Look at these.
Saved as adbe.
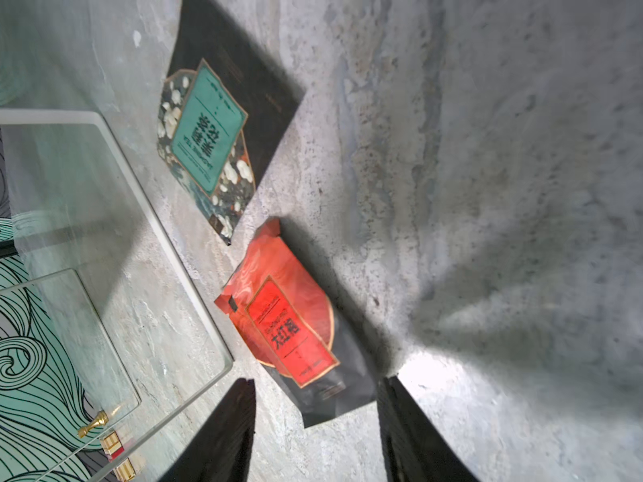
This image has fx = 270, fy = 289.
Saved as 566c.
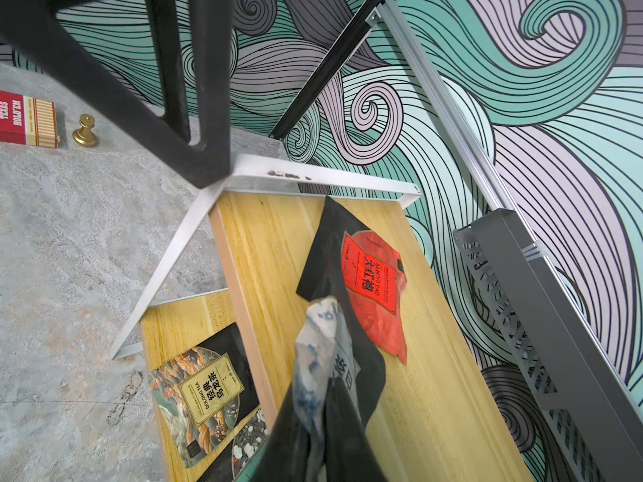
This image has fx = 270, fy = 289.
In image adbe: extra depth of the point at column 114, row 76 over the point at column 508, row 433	2.5 inches
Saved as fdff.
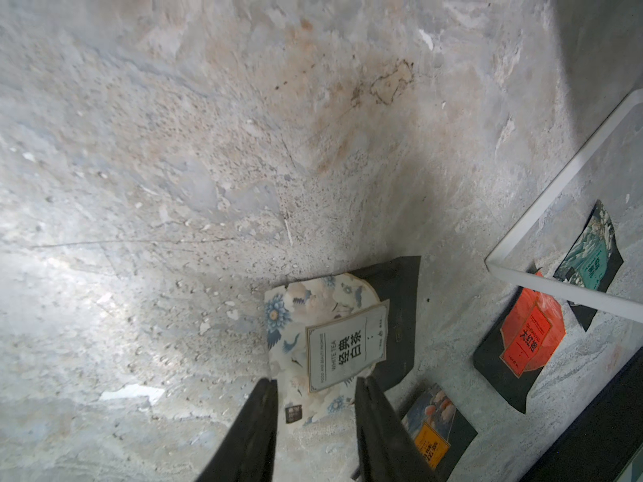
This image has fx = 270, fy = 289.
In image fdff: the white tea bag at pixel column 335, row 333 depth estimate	5.8 inches
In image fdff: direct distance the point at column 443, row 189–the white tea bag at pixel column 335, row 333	4.0 inches
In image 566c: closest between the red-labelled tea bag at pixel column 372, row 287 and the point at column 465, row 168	The red-labelled tea bag at pixel column 372, row 287
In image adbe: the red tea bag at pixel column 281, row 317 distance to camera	4.9 inches
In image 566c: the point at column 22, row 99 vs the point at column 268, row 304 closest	The point at column 268, row 304
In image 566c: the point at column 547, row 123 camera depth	16.7 inches
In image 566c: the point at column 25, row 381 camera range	11.0 inches
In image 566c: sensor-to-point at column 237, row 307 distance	4.8 inches
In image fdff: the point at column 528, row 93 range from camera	7.1 inches
